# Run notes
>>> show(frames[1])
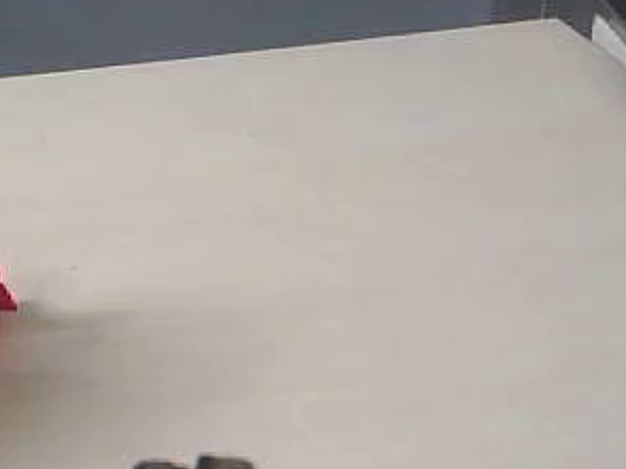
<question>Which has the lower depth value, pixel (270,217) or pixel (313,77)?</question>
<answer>pixel (270,217)</answer>
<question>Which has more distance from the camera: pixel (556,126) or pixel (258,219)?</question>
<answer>pixel (556,126)</answer>
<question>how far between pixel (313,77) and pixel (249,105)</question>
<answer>~0.056 meters</answer>
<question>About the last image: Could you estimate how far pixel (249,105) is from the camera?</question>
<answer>~0.648 meters</answer>
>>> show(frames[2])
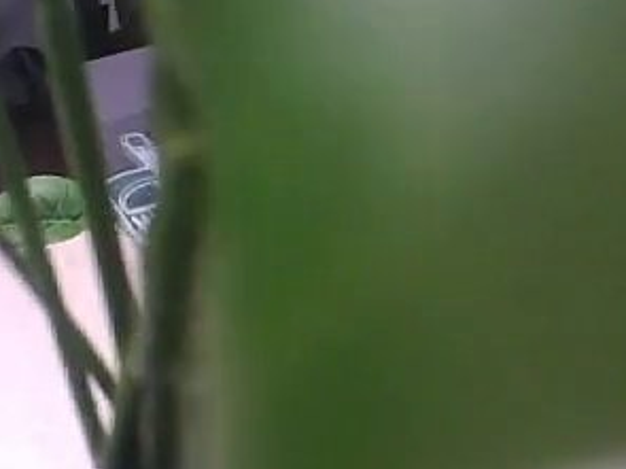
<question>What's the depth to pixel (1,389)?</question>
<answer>~0.490 meters</answer>
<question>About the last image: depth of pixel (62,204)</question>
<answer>~0.719 meters</answer>
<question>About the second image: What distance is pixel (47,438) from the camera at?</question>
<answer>~0.442 meters</answer>
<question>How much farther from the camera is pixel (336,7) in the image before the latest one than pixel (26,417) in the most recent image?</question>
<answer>0.599 meters</answer>
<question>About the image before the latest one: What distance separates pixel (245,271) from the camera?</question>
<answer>~0.490 meters</answer>
